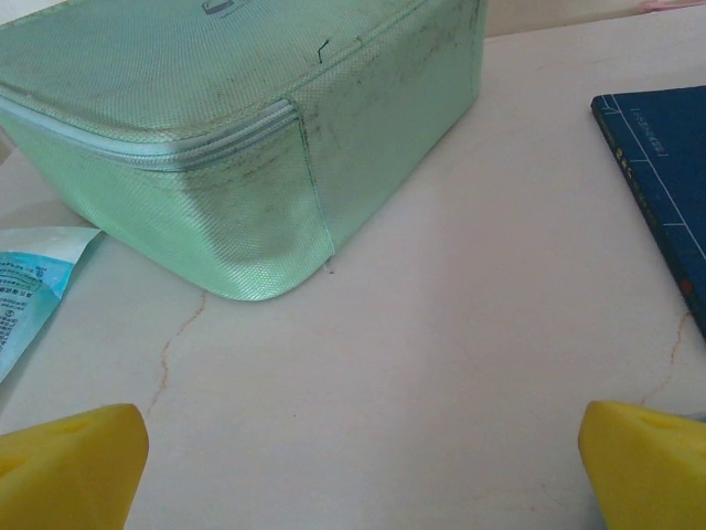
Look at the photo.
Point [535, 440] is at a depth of 15 centimeters.
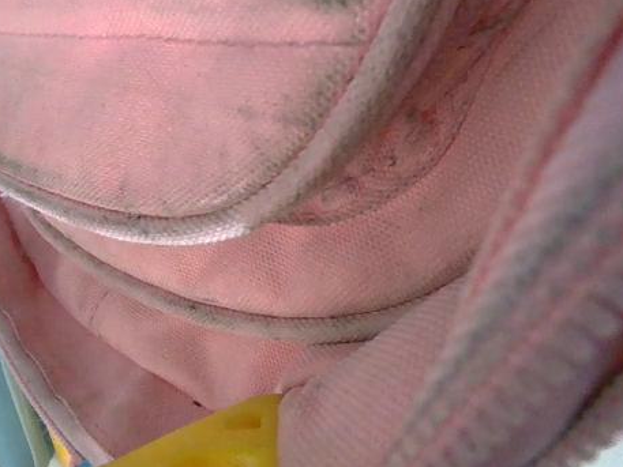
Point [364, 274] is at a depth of 12 centimeters.
